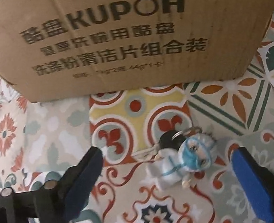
Q: How long would a straight line from the big KUPOH cardboard box @ column 123, row 0 to pixel column 243, row 123 be? No need to be exact.
A: 13 centimetres
Q: Which is farther from the spot the photo was taken from, the patterned tablecloth @ column 157, row 219 or the big KUPOH cardboard box @ column 123, row 0?
A: the patterned tablecloth
Q: I'd like the distance from the camera to pixel column 174, row 65. No need to be exact.
A: 13 centimetres
Q: Looking at this photo, what's the depth of pixel column 221, row 86? No need to be exact.
A: 15 centimetres
Q: Which one is closer to the lens, pixel column 74, row 176 or pixel column 210, row 156, in this image?
A: pixel column 74, row 176
Q: is pixel column 61, row 106 further away than 30 centimetres from cam
A: no
Q: Find the distance between pixel column 166, row 210 and the camera. No need to be exact.
A: 12 centimetres
